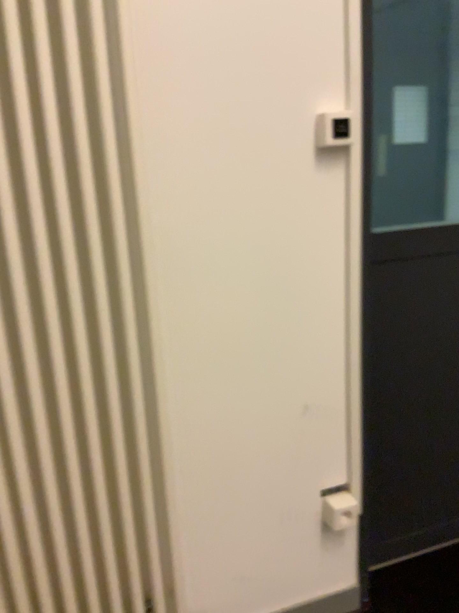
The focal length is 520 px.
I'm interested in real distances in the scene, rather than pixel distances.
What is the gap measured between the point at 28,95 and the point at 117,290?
381 millimetres

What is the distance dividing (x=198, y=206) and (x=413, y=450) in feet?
3.35

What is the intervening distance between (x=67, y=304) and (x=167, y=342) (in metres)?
0.24

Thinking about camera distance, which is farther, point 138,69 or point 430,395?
point 430,395

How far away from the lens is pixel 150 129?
40.6 inches

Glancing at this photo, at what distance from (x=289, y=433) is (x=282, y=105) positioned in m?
0.77

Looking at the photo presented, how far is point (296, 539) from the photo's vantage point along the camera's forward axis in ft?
4.48

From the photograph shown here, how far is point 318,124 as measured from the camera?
1.13 m

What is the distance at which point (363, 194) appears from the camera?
1268 mm

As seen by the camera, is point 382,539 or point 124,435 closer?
point 124,435

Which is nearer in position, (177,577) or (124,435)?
(124,435)

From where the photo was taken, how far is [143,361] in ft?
3.52

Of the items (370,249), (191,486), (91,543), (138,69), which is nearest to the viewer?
(138,69)

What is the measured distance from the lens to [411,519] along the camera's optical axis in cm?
163

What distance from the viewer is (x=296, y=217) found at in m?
1.18

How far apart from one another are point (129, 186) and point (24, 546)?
0.77 m

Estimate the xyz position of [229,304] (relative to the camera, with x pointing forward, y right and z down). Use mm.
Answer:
(1168, 2, 10)

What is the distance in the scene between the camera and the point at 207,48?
1037 millimetres

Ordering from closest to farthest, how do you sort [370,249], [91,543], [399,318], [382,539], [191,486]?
1. [91,543]
2. [191,486]
3. [370,249]
4. [399,318]
5. [382,539]

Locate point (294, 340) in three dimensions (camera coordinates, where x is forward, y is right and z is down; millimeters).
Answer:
(1241, 157, 96)

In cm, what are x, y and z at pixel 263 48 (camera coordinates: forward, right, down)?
(107, 7, -52)

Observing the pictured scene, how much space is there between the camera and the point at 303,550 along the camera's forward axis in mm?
1383

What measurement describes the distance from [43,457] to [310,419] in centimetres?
64
